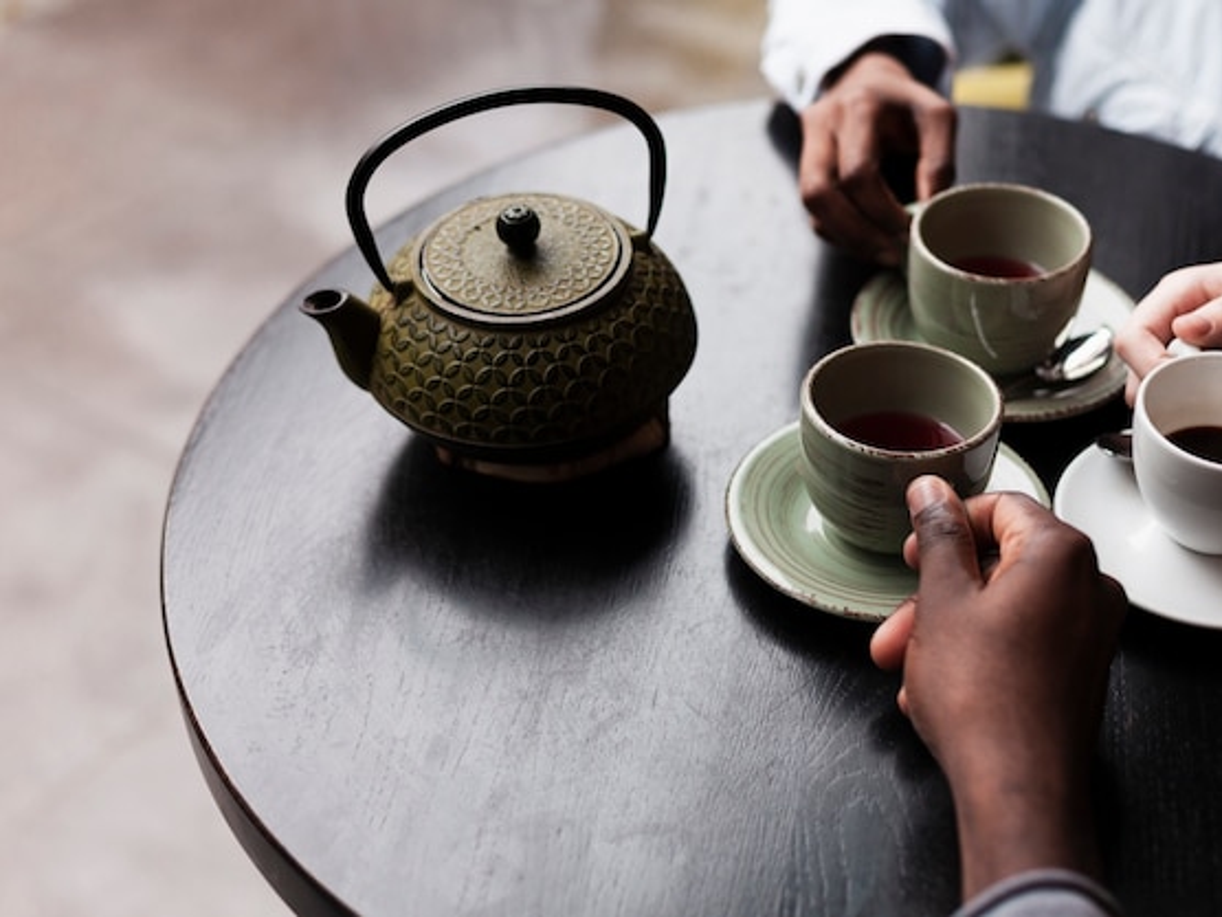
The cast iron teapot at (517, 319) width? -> about 18.5 cm
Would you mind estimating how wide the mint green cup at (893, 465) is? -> about 9.7 cm
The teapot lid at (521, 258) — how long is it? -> about 10.2 cm
